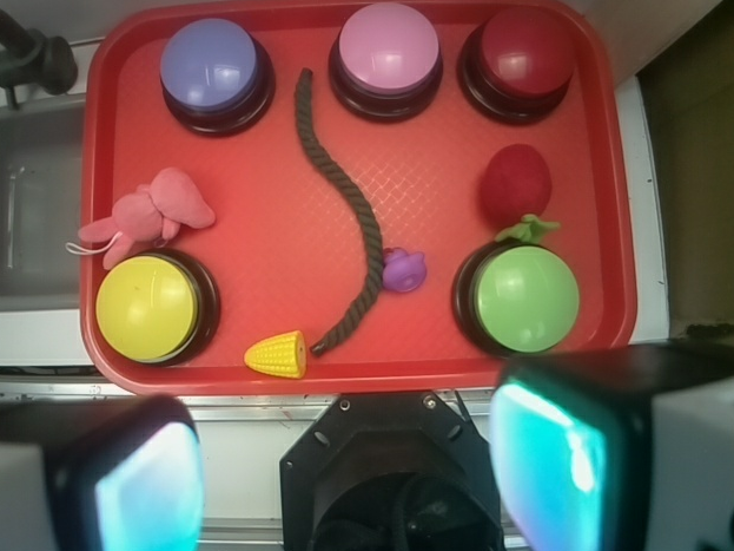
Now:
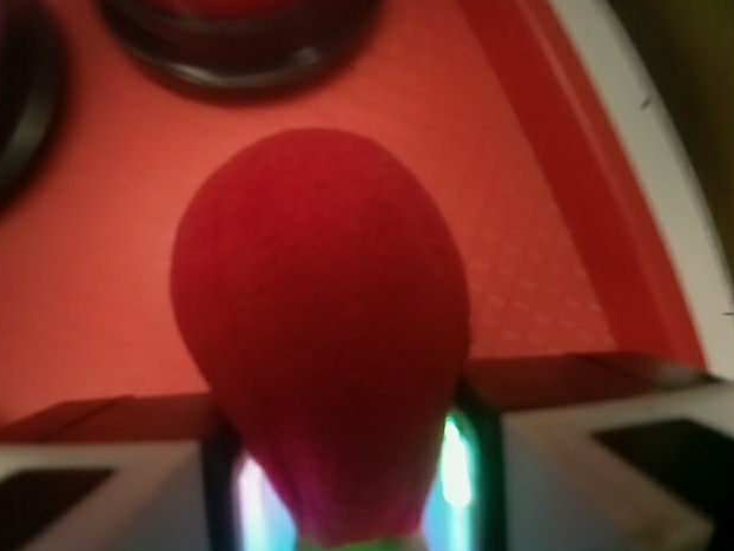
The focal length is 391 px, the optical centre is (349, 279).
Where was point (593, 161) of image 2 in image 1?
[609, 181]
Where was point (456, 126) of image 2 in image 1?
[563, 153]
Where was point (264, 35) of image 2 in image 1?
[513, 100]
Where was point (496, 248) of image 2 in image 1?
[563, 202]
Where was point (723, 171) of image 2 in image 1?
[674, 212]
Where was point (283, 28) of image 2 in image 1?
[520, 100]
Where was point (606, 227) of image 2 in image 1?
[607, 207]
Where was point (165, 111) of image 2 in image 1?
[463, 110]
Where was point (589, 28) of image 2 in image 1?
[633, 133]
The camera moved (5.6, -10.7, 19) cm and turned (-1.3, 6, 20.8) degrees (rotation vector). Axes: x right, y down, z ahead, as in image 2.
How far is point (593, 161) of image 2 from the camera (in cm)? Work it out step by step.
Match in image 1: (609, 181)
Lens distortion: too large to triangulate
Estimated depth ≈ 10.8 cm
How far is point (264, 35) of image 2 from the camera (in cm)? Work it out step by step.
Match in image 1: (513, 100)
Lens distortion: too large to triangulate
Estimated depth ≈ 9.3 cm
